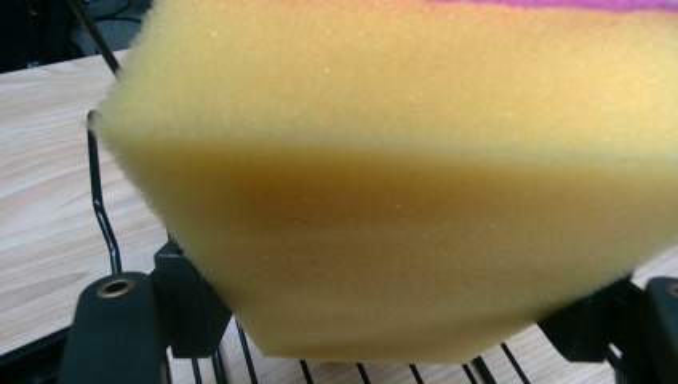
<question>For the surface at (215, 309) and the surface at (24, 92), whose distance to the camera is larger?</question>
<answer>The surface at (24, 92).</answer>
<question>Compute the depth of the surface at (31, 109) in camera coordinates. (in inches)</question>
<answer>9.0 inches.</answer>
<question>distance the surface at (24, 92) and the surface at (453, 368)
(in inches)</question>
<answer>12.4 inches.</answer>
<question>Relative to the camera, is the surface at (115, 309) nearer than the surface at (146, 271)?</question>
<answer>Yes.</answer>
